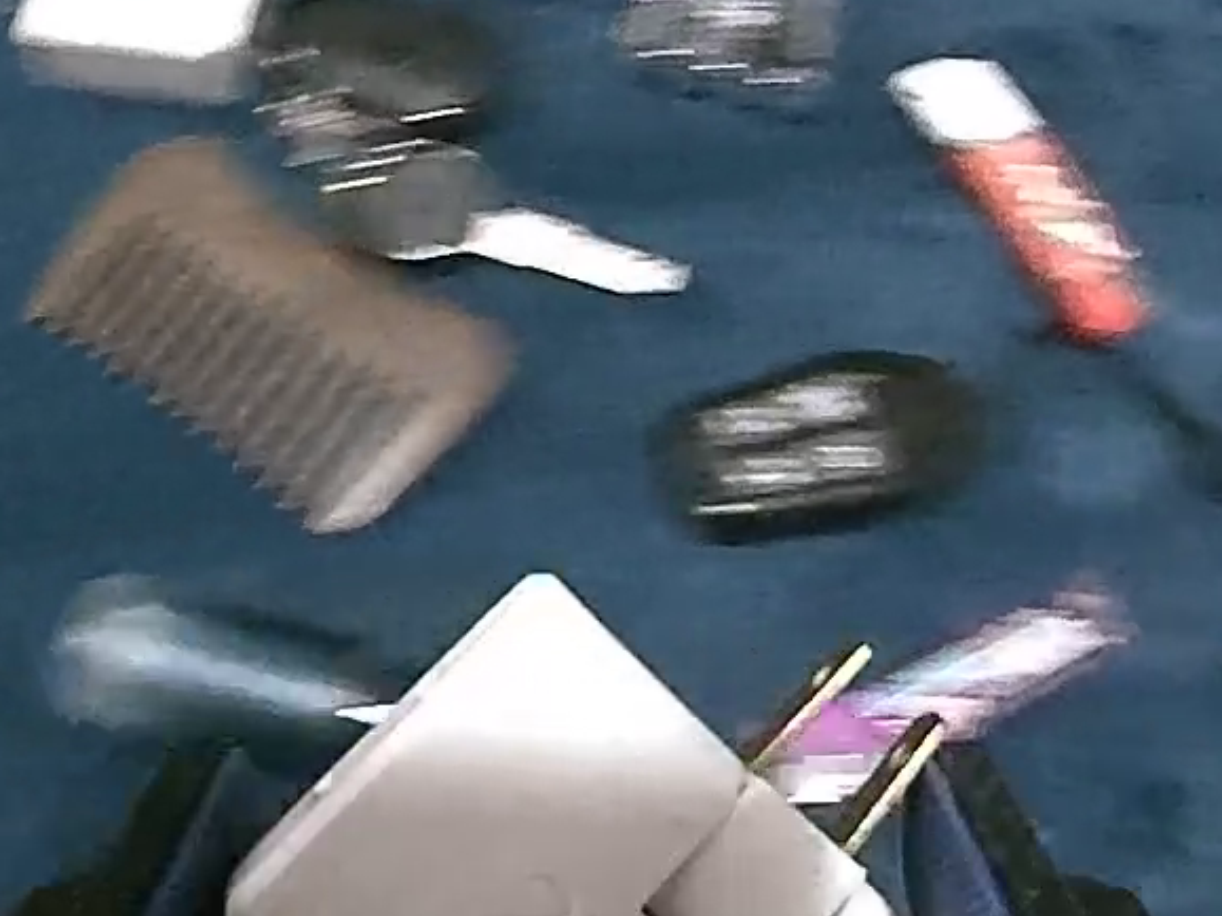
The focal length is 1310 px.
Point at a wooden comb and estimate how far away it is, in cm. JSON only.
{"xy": [264, 340], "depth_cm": 25.4}
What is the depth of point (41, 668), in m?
0.22
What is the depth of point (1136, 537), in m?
0.27
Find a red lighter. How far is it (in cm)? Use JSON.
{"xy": [1024, 193], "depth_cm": 28.7}
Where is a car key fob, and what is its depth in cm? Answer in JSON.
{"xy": [813, 444], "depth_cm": 25.4}
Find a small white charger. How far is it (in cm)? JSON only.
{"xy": [150, 3], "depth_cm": 26.1}
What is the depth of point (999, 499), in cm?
26.5
